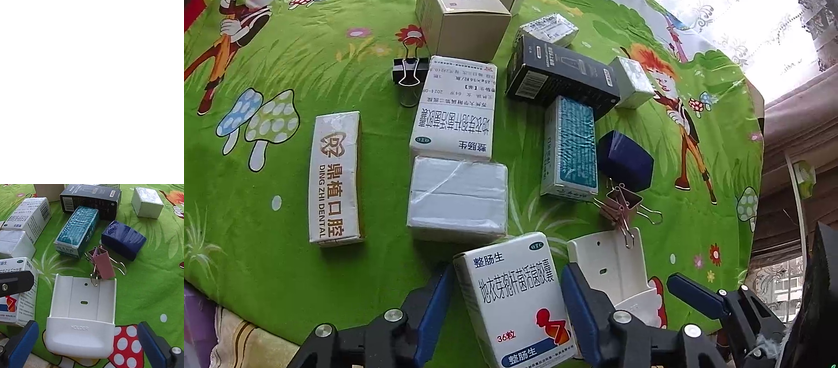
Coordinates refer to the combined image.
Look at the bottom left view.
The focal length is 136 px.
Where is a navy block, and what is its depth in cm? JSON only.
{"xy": [123, 239], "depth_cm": 14.6}
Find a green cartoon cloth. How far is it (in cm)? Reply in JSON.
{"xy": [163, 279], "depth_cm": 15.2}
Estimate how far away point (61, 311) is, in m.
0.140
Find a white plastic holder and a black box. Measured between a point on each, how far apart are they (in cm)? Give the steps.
White plastic holder: at (84, 314), depth ≈ 14.1 cm
Black box: at (90, 200), depth ≈ 15.8 cm
Gap across the image ≈ 14.6 cm
Depth gap = 15.8 - 14.1 = 1.7 cm
Distance = √(gap across the image² + depth gap²) = √(14.6² + 1.7²) = 14.7 cm
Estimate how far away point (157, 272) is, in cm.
15.6
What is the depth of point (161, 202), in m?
0.162
